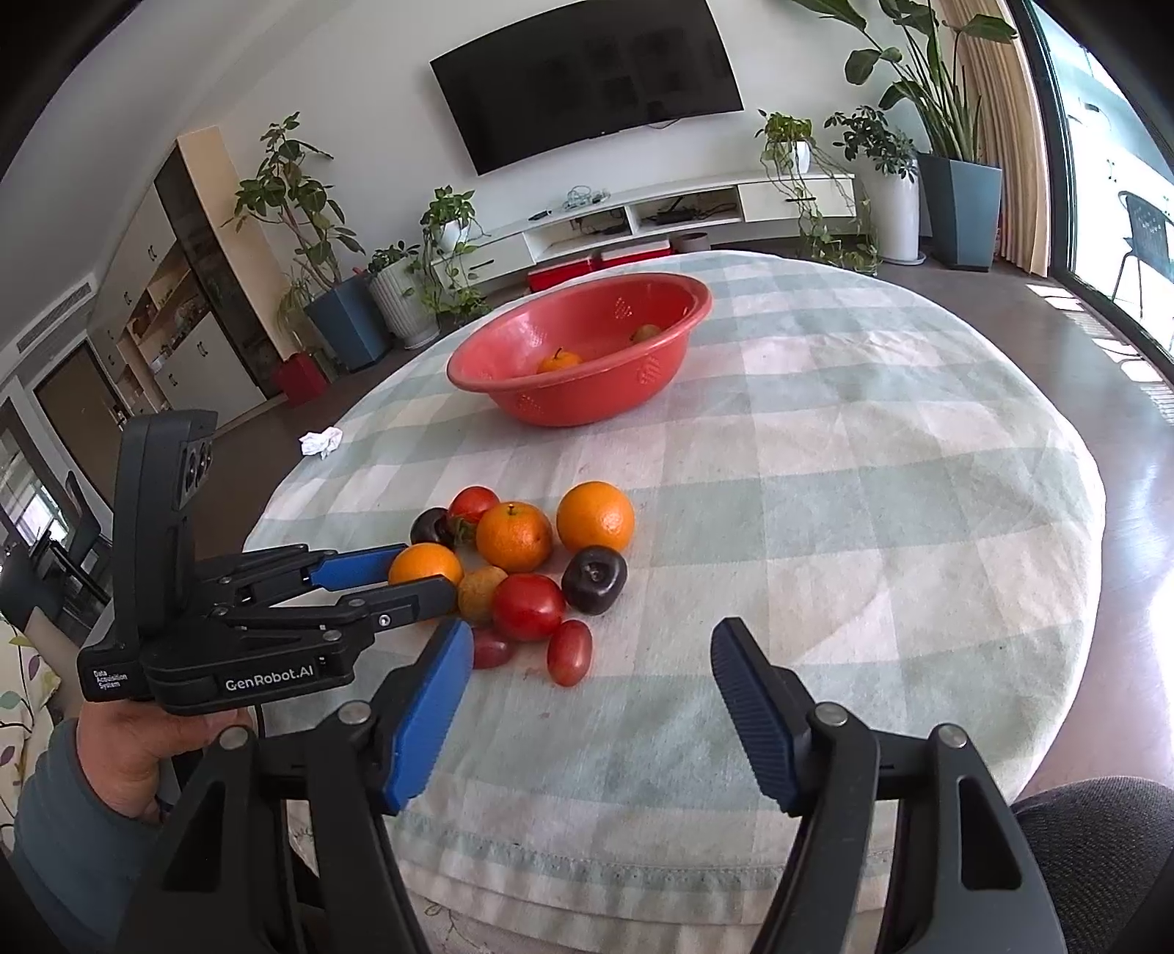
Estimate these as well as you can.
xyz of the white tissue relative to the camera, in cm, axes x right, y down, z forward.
[-27.4, -7.1, 40.6]
